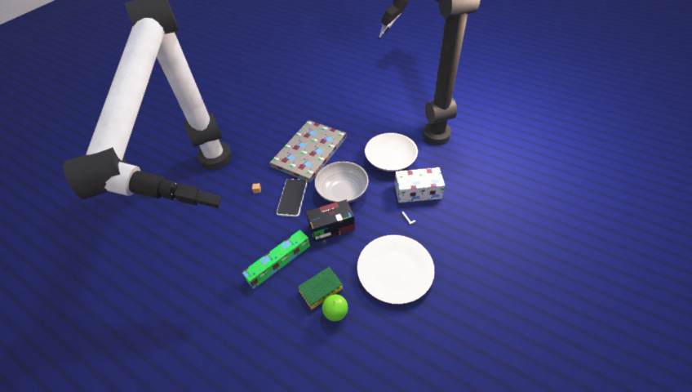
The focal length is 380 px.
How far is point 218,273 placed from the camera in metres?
1.060

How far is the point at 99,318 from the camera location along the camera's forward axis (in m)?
0.994

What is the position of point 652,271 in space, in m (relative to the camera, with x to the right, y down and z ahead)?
(0.802, 0.197, 1.001)

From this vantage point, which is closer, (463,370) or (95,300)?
(463,370)

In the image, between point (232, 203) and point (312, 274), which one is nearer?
point (312, 274)

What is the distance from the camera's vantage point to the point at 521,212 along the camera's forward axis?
113.9cm

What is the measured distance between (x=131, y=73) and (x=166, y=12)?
6.95 inches

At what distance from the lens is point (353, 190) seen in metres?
1.220

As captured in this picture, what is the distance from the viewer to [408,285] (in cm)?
100.6

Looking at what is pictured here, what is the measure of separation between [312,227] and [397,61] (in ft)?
3.182

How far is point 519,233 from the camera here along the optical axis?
109.3 cm

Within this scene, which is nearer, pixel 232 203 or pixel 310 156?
pixel 232 203

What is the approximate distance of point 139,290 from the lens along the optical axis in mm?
1041

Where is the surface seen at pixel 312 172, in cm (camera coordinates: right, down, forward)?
(-10.8, -7.6, 125.3)

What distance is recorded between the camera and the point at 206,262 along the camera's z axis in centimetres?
108.5

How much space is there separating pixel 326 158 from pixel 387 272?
460mm

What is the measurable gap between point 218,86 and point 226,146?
429 mm

